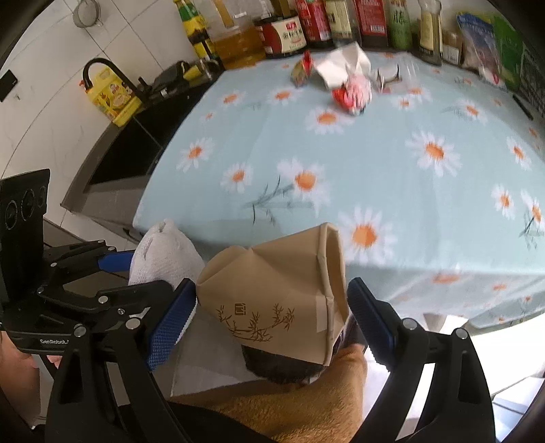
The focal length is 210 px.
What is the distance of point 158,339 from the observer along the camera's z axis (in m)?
0.07

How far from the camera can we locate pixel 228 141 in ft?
0.85

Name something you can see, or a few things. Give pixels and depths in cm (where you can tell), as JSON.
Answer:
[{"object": "orange-brown fabric", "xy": [272, 401]}, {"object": "dark bin", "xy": [279, 369], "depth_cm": 42.7}, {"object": "black tap", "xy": [124, 78], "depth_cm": 41.5}, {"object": "crushed brown paper cup", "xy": [276, 290], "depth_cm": 9.6}]

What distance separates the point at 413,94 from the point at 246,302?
1.082 ft

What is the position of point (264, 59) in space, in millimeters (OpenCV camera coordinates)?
(-14, -394, 378)

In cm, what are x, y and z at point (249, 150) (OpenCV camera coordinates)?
(-2.5, -9.0, 23.7)

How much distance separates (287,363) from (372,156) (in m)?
0.50

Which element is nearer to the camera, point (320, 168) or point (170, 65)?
point (320, 168)

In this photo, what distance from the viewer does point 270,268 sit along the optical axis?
0.10 metres

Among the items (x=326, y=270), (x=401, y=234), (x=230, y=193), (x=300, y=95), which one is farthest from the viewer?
(x=300, y=95)

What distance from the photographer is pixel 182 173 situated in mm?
263

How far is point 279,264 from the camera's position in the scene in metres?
0.09

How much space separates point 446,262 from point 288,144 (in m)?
0.20

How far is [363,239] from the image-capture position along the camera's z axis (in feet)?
0.51

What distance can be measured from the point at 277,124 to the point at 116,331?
262 millimetres

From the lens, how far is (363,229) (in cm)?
15.7

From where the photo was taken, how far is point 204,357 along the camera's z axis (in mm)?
967

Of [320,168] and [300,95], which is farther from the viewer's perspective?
[300,95]
